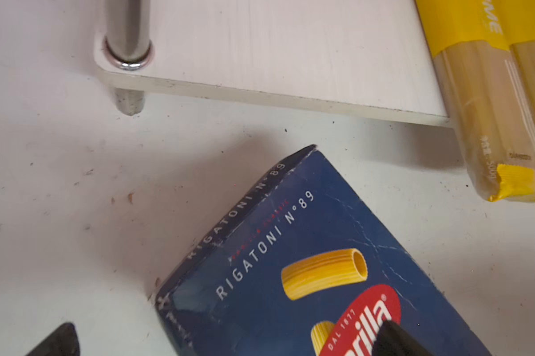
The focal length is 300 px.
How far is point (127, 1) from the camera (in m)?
0.148
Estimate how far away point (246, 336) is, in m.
0.159
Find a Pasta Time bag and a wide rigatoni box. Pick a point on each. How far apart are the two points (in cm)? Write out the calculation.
Pasta Time bag: at (471, 56), depth ≈ 25.5 cm
Wide rigatoni box: at (276, 302), depth ≈ 17.0 cm
Offset in the image plane ≈ 24.4 cm
Depth offset = 25.5 - 17.0 = 8.5 cm
Straight-line distance = sqrt(offset in the image plane^2 + depth offset^2) = sqrt(24.4^2 + 8.5^2) = 25.8 cm
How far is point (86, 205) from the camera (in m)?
0.217
